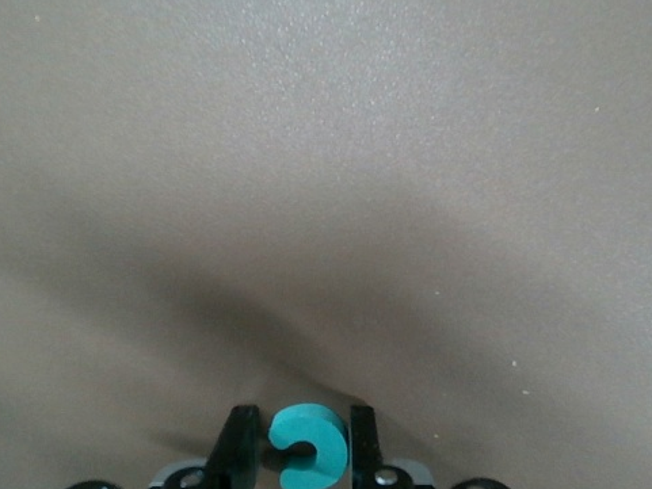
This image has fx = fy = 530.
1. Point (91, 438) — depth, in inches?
6.3 in
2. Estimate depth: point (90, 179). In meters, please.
0.147 m
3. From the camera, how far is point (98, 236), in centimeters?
14.9 cm
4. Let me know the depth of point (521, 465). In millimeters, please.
162 mm
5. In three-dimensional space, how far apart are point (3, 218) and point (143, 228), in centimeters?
3.9 cm
